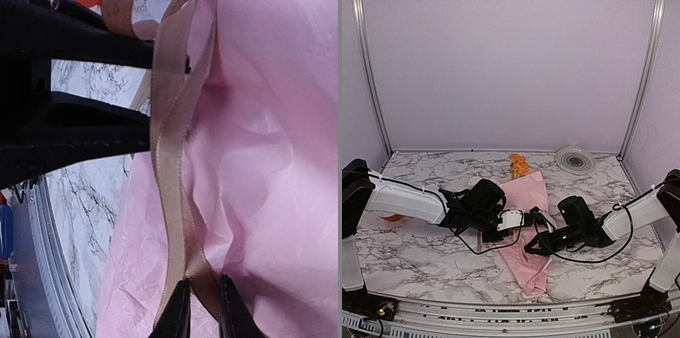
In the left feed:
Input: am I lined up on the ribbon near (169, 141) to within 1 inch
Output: no
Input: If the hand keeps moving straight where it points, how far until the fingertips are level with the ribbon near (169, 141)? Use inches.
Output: 0.9 inches
